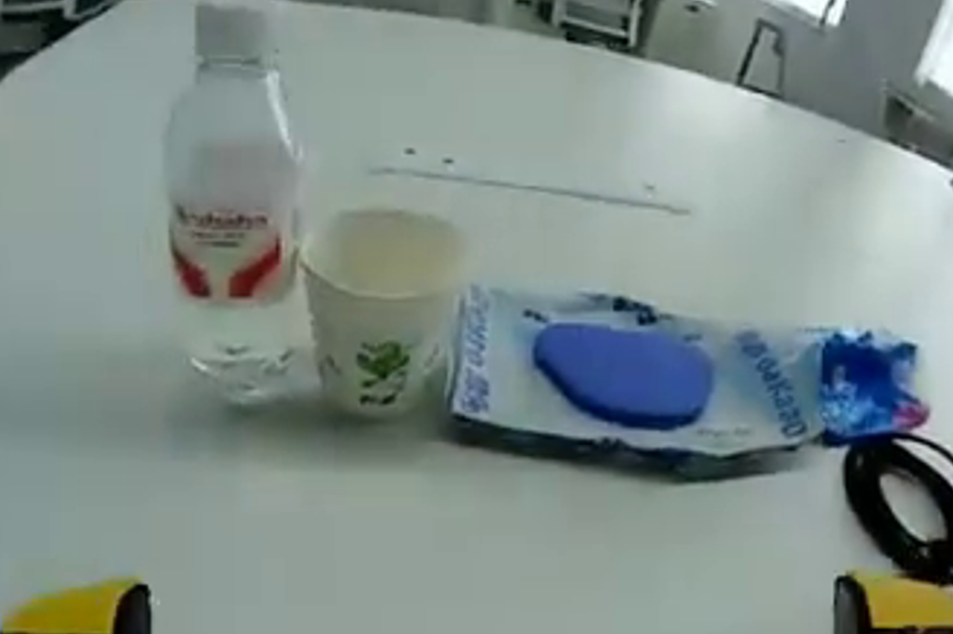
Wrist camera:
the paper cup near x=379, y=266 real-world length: 9.1cm.
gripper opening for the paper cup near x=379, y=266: 5.8cm.
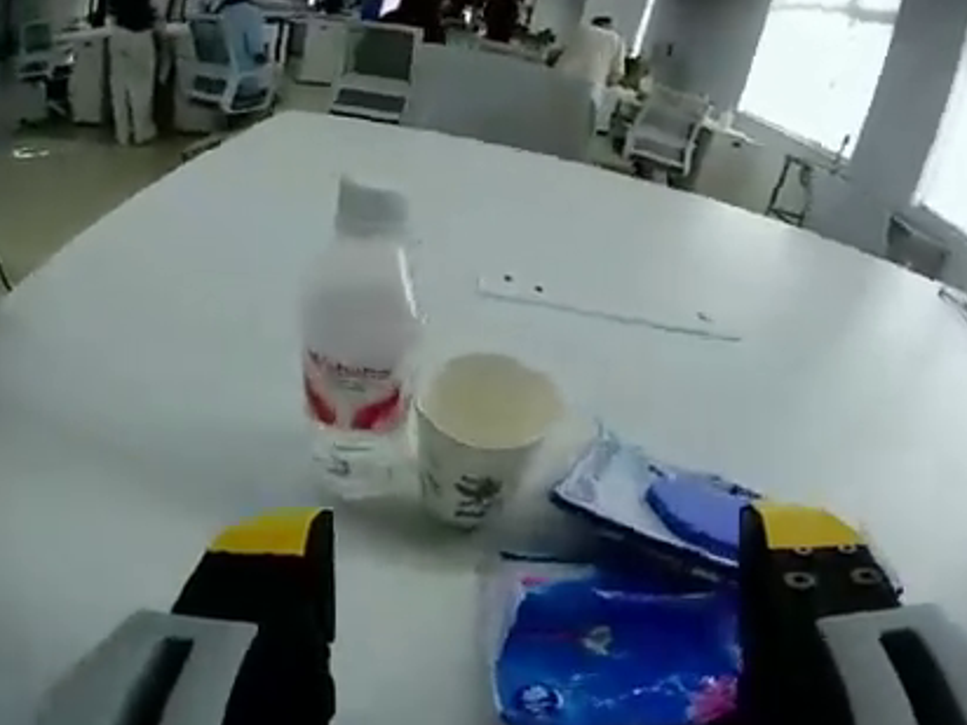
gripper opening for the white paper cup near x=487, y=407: 5.9cm.
